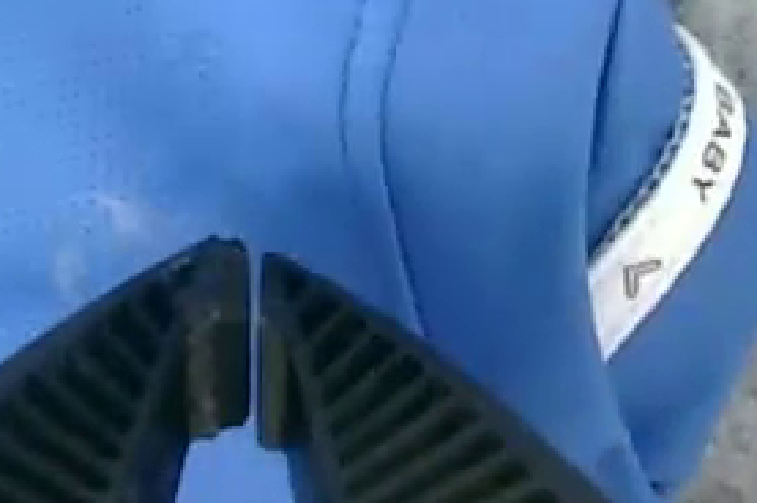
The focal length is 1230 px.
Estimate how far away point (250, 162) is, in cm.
13.2
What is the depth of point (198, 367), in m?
0.118
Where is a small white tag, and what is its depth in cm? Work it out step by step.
Location: (670, 200)
Edge pixels: (616, 351), (718, 69)
Size in the image = sqrt((718 - 616)^2 + (351 - 69)^2) = 300 px
True size: about 3.4 cm
Distance from the camera = focal length * true size / size in the image = 1230 * 3.4 / 300 = 13.9 cm
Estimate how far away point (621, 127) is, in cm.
13.4
